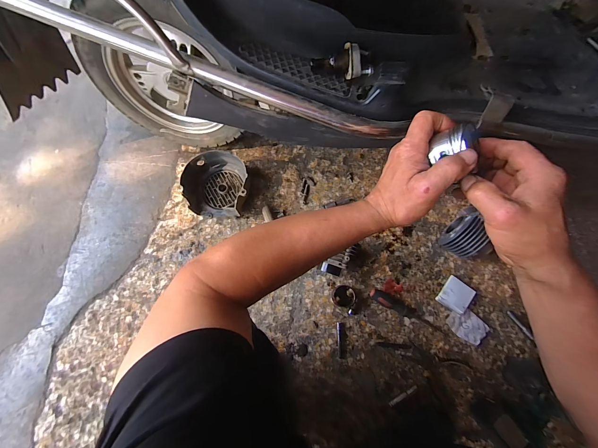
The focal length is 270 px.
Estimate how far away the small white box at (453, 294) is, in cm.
65.1
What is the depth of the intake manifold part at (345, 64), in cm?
32.6
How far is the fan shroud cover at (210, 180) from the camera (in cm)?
72.1
